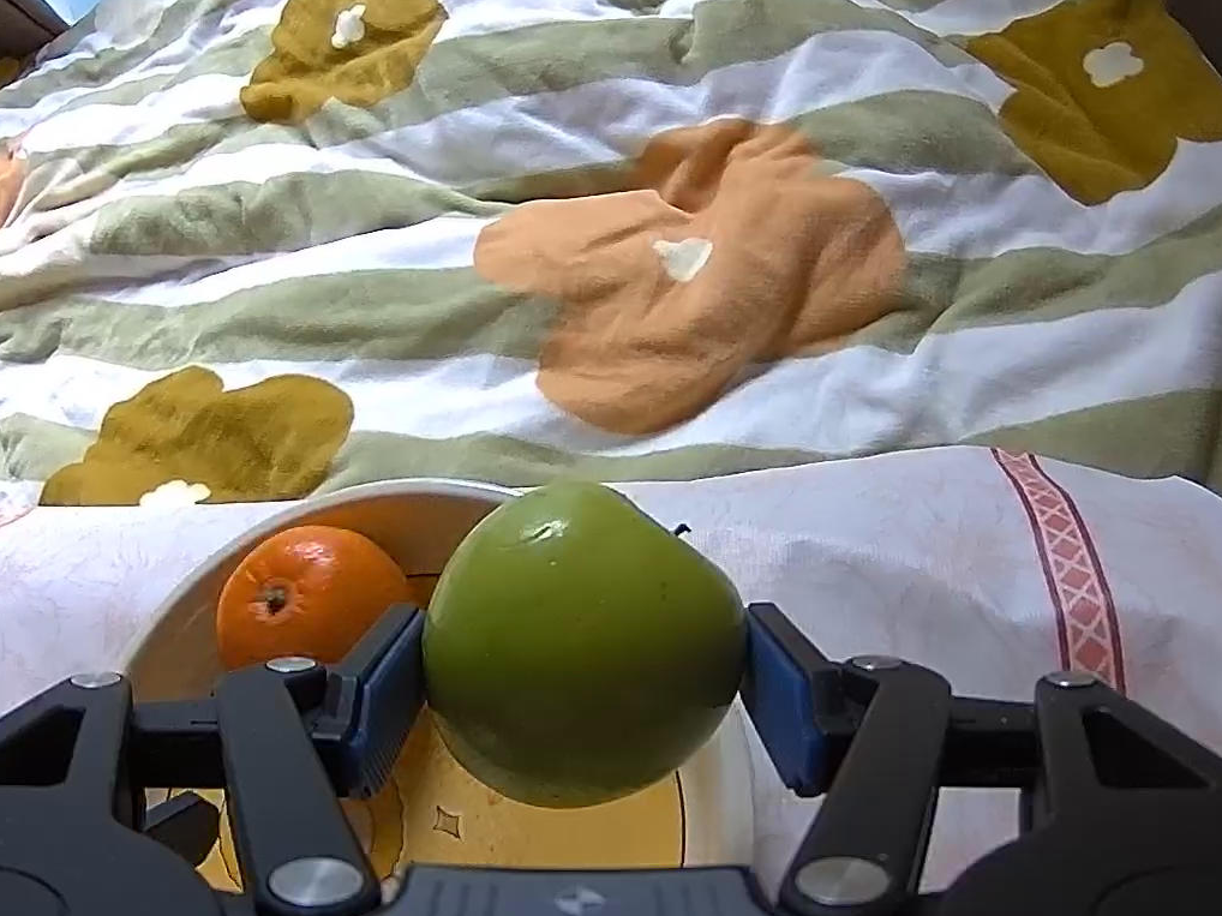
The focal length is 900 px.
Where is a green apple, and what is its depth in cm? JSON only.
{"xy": [582, 640], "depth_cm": 11.7}
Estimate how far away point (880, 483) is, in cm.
27.4
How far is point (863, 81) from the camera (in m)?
0.588
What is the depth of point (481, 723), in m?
0.122
